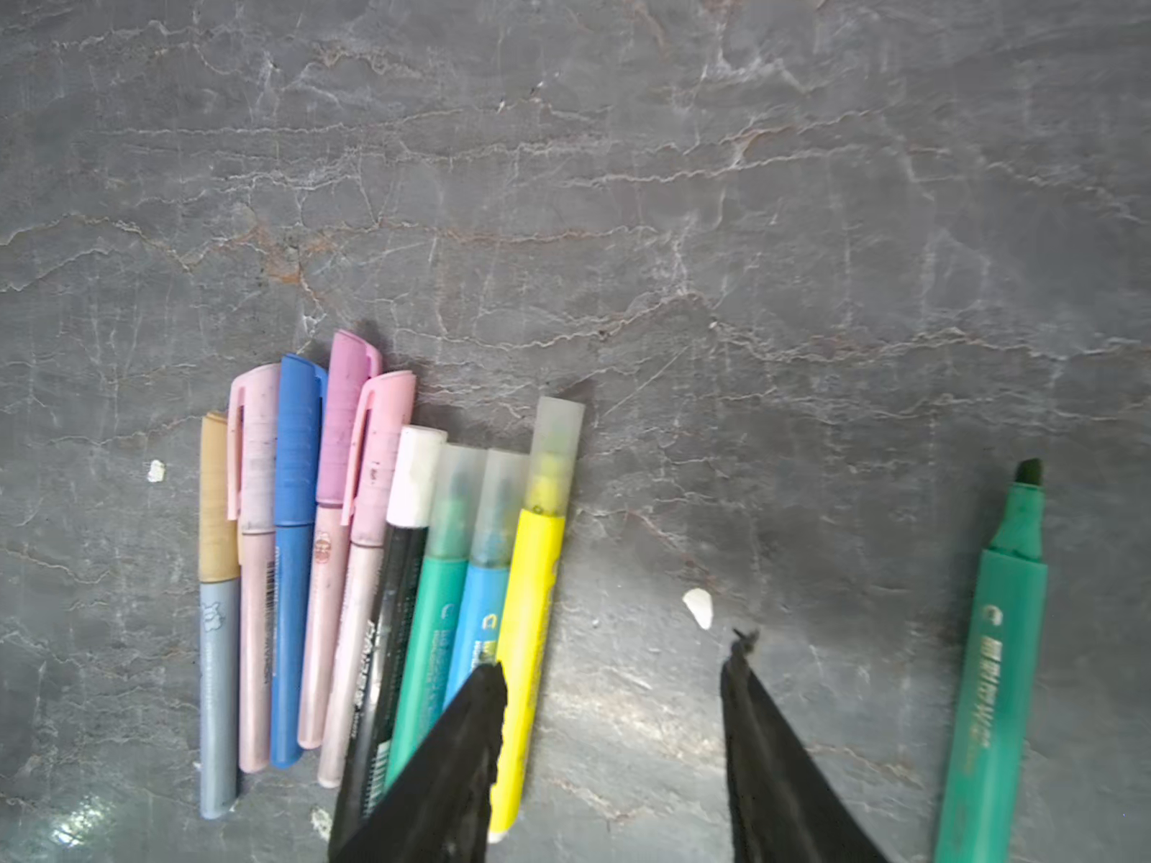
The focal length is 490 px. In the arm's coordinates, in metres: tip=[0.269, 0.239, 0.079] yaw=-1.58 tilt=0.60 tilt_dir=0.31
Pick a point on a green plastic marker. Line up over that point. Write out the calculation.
Green plastic marker: pixel (1008, 606)
Spot straight below the gripper: (644, 597)
Error right in the picture ≈ 0.101 m
Error up in the picture ≈ 0.005 m
Picture right, in the arm's axes = (cos(yaw), sin(yaw)) = (cos(-1.58), sin(-1.58)) = (-0.009, -1.000)
Picture up, in the arm's axes = (-sin(yaw), cos(yaw)) = (1.000, -0.009)
Move = error right × picture right + error up × picture up = 0.101 × (-0.009, -1.000) + 0.005 × (1.000, -0.009) = (0.004, -0.101) m
Goal = tip + move = (0.269, 0.239) + (0.004, -0.101) = (0.273, 0.138) m
Distance to move = √(0.004² + (-0.101)²) = 0.101 m
Lined up before the move (within 0.02 m)? 0.101 ≥ 0.02, so no
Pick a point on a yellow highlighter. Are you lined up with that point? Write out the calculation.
Yellow highlighter: pixel (557, 415)
Spot straight below the gripper: (644, 597)
Error right in the picture ≈ -0.027 m
Error up in the picture ≈ 0.057 m
Picture right, in the arm's axes = (cos(yaw), sin(yaw)) = (cos(-1.58), sin(-1.58)) = (-0.009, -1.000)
Picture up, in the arm's axes = (-sin(yaw), cos(yaw)) = (1.000, -0.009)
Move = error right × picture right + error up × picture up = -0.027 × (-0.009, -1.000) + 0.057 × (1.000, -0.009) = (0.057, 0.026) m
Goal = tip + move = (0.269, 0.239) + (0.057, 0.026) = (0.326, 0.265) m
Distance to move = √(0.057² + 0.026²) = 0.063 m
Lined up (within 0.02 m)? 0.063 ≥ 0.02, so no
